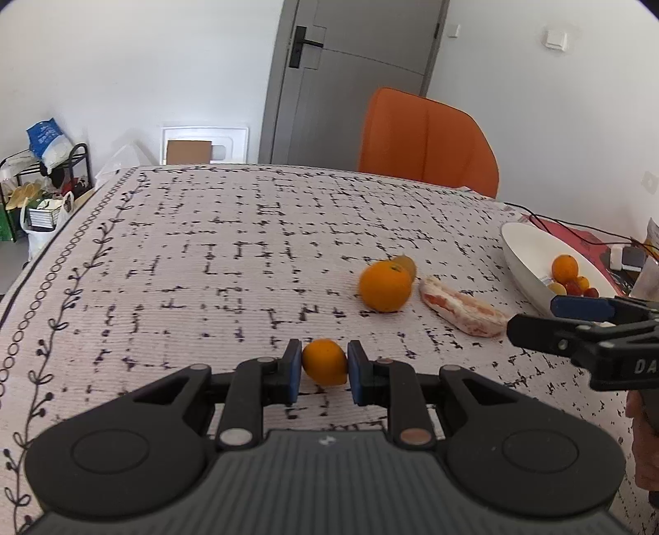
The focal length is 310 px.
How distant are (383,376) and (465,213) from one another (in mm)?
392

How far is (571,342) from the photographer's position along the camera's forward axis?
11.3 cm

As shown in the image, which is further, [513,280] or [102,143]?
[102,143]

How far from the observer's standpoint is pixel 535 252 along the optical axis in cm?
34.7

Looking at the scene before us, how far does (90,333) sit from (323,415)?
0.15 metres

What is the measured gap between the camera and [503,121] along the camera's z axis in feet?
3.34

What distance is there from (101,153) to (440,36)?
2.03 metres

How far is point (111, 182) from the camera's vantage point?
0.32m

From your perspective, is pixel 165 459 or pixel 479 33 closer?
pixel 165 459

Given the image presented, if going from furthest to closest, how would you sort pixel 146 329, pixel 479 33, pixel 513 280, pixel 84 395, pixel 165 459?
pixel 479 33
pixel 513 280
pixel 146 329
pixel 84 395
pixel 165 459

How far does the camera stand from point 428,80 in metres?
1.45

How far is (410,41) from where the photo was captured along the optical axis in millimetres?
1292

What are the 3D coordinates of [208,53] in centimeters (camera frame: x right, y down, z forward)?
(-58.4, -109.2, 113.9)

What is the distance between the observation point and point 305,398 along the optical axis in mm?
157

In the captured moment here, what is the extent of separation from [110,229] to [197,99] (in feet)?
4.64

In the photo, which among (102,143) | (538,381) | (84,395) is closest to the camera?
(84,395)

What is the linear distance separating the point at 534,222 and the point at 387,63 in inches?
52.87

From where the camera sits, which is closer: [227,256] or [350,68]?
[227,256]

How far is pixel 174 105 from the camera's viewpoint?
1261 millimetres

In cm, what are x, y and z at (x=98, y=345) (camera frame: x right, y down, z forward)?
(-13.9, 4.3, 14.5)

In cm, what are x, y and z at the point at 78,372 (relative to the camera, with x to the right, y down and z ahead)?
(-14.4, 5.7, 12.7)

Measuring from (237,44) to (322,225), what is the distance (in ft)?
4.74

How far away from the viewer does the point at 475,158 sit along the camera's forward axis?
0.78 meters
